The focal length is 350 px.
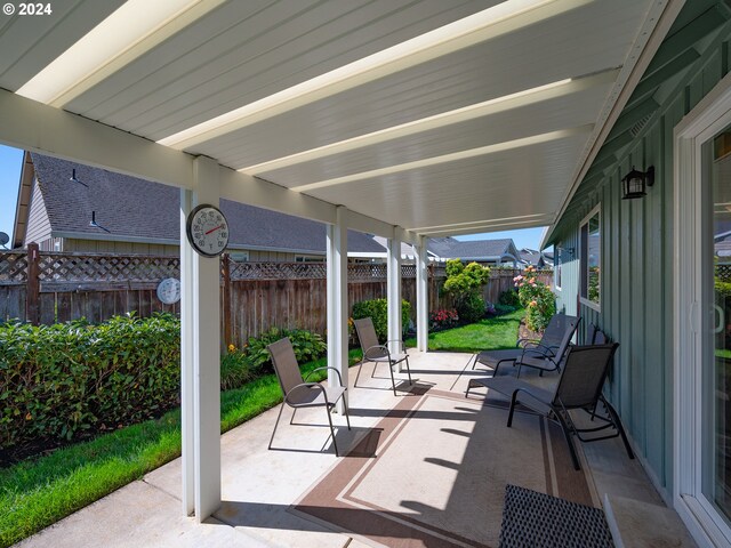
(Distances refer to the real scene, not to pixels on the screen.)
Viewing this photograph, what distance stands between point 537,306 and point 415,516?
895cm

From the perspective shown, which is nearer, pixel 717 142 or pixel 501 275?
pixel 717 142

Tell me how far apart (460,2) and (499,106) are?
943 millimetres

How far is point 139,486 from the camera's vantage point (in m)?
2.79

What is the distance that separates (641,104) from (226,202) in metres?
12.0

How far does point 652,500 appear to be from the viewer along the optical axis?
2.52 metres

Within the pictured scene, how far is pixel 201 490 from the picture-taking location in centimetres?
245

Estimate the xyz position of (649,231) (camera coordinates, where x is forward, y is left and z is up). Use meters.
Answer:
(2.71, -2.19, 0.33)

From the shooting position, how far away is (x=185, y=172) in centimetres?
251

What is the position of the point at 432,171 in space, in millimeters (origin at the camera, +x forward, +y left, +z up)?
(3336, -636, 973)

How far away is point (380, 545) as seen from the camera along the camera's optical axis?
219 centimetres

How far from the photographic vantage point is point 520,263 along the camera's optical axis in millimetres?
28078

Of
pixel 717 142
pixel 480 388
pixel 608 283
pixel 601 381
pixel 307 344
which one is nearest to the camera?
pixel 717 142

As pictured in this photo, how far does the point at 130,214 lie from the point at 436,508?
1004 cm

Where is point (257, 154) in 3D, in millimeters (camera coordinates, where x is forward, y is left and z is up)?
(2621, 807, 892)

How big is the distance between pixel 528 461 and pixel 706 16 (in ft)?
10.6

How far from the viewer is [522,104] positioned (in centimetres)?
207

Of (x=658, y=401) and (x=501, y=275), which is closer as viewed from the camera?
(x=658, y=401)

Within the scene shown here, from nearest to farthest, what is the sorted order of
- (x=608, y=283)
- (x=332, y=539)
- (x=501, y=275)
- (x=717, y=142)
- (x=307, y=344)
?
1. (x=717, y=142)
2. (x=332, y=539)
3. (x=608, y=283)
4. (x=307, y=344)
5. (x=501, y=275)

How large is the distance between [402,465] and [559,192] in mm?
3635

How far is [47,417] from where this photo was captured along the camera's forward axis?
3529mm

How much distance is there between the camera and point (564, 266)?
9375 millimetres

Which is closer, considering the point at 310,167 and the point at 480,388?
the point at 310,167
